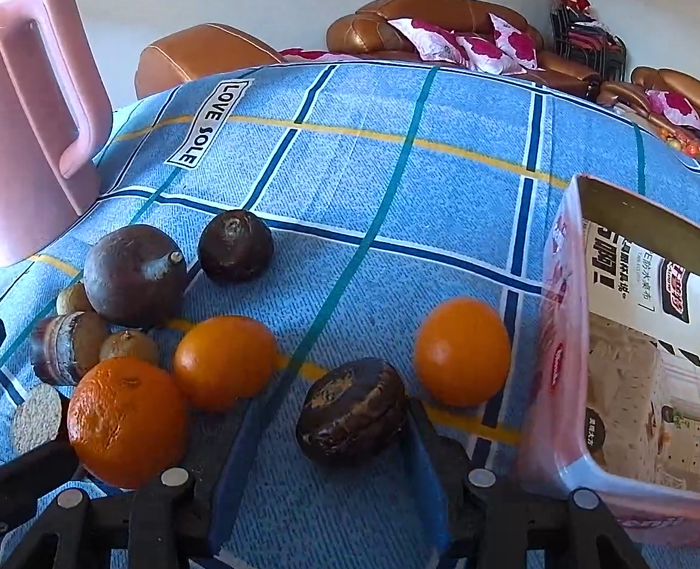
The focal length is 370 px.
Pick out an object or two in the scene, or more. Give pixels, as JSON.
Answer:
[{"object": "open box", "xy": [678, 331]}]

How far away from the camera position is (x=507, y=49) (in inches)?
82.09

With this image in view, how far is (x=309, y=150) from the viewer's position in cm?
22.7

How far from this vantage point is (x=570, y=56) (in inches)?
99.59

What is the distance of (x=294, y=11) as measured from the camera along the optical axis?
70.92 inches

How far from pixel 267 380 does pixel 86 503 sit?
0.073m

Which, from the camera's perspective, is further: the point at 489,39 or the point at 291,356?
the point at 489,39

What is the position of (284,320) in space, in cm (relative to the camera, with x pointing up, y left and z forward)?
(-1.6, 2.8, 15.6)

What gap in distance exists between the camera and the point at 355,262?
17.8 cm

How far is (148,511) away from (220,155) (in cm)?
23.2

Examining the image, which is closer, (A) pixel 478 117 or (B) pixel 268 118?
(A) pixel 478 117

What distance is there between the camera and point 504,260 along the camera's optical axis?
0.580 ft

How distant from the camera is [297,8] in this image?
70.70 inches

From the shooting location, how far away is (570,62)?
232.1 centimetres

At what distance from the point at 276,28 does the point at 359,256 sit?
2.316 metres

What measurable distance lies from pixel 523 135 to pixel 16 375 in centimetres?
33.2

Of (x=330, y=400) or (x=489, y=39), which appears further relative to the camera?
(x=489, y=39)

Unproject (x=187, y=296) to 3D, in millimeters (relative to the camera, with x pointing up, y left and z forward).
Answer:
(-5, 81, 170)
